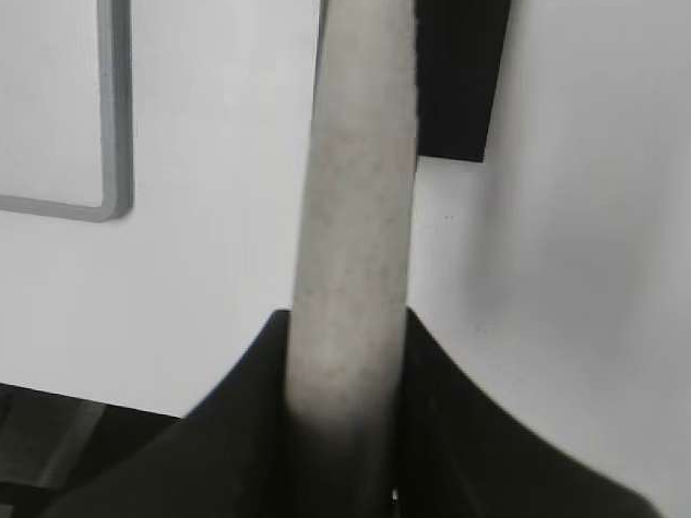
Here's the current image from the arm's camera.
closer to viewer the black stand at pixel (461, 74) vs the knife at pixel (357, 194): the knife
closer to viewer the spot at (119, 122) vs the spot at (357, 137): the spot at (357, 137)
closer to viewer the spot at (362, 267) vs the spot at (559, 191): the spot at (362, 267)
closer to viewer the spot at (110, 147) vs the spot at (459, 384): the spot at (459, 384)
